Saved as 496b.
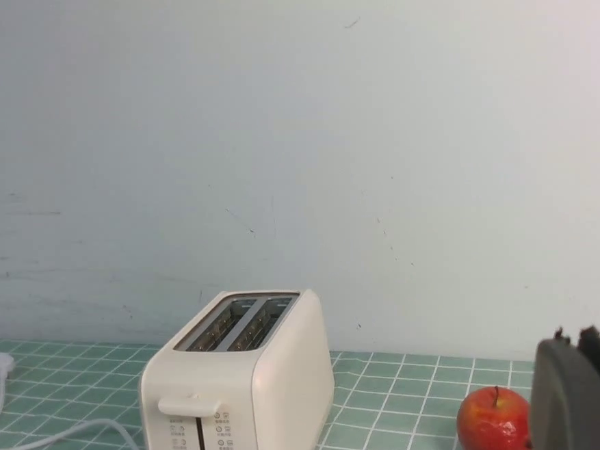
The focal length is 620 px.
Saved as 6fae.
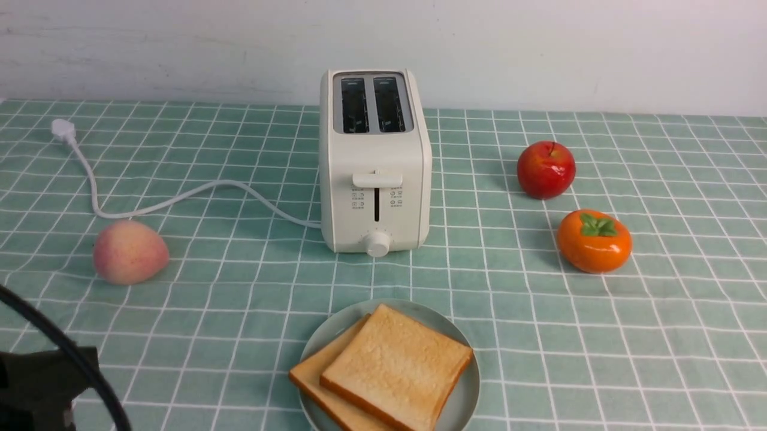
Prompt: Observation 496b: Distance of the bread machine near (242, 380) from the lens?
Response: 0.543 metres

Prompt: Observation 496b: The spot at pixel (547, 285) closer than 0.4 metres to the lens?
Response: nope

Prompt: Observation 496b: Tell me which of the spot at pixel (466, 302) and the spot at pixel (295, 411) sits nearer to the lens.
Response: the spot at pixel (295, 411)

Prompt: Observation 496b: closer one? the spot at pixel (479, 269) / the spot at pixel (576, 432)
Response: the spot at pixel (576, 432)

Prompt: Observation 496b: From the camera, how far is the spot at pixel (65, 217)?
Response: 1.062 metres

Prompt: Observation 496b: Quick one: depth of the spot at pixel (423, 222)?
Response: 0.839 metres

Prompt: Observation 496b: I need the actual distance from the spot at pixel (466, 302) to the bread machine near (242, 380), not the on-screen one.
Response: 0.417 metres

